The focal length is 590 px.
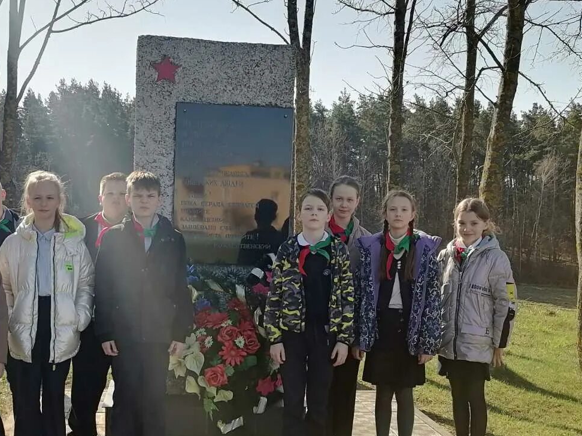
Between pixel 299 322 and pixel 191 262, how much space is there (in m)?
1.52

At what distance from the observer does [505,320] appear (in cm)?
382

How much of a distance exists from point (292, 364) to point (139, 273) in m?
1.09

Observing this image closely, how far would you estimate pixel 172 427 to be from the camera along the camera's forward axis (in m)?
4.38

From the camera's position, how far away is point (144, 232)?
357 cm

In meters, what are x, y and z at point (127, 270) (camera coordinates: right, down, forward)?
(-0.98, 0.31, 3.47)

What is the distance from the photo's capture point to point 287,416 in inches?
143

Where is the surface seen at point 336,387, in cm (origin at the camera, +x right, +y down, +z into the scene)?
(31, 117, 404)

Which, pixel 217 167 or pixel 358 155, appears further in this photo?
pixel 358 155

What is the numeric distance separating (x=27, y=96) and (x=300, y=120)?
135 feet

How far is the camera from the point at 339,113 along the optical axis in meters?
38.8

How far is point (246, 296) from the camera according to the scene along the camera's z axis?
4354mm

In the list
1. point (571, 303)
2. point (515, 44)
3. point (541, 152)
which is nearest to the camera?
point (515, 44)

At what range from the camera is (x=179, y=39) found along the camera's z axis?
4.82m

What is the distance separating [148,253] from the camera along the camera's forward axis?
139 inches

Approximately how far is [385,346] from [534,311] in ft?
37.0

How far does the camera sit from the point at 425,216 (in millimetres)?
35939

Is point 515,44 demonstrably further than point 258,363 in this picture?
Yes

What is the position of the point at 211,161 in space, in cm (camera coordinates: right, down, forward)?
(-64, -45, 479)

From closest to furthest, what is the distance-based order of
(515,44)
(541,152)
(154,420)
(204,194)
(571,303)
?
(154,420)
(204,194)
(515,44)
(571,303)
(541,152)

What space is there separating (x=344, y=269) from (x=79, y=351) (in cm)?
180

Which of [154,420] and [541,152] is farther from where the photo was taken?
[541,152]

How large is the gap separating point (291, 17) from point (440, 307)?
6.54m
